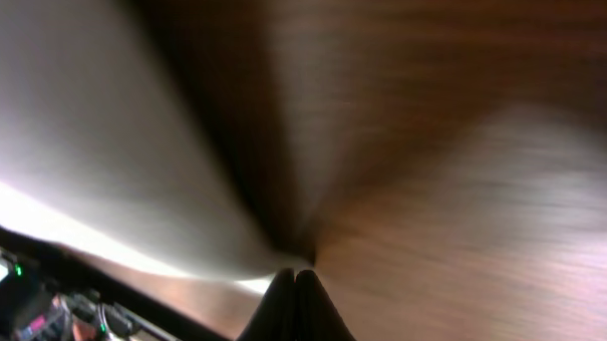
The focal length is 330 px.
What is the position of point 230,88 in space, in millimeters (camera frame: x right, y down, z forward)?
(-16, -18, 70)

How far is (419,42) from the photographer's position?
0.160 ft

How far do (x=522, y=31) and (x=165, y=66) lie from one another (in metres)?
0.067

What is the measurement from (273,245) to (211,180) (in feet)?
0.107

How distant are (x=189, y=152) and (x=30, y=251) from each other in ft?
1.437

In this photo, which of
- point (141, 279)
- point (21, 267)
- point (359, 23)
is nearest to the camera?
point (359, 23)

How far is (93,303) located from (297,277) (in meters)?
0.362

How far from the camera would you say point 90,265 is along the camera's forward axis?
35.2cm

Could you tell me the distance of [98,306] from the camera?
345 millimetres

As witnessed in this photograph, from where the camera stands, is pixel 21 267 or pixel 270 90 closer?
pixel 270 90

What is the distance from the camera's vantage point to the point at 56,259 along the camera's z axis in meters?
0.374

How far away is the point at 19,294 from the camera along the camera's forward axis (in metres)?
0.358

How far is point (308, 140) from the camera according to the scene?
7.2cm

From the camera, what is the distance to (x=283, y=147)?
7.8 cm

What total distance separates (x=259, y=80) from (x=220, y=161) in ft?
0.108

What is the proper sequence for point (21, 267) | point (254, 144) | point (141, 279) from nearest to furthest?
point (254, 144)
point (141, 279)
point (21, 267)

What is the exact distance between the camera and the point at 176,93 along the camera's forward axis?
0.077 m

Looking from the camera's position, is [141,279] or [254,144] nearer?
[254,144]

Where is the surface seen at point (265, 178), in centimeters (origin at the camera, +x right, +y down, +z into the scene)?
(-1.0, 0.2, 8.9)

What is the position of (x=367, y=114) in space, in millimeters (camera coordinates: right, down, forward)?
(12, -11, 62)

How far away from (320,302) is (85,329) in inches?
17.15

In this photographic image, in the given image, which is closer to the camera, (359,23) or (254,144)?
(359,23)

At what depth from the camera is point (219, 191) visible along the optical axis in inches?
3.77
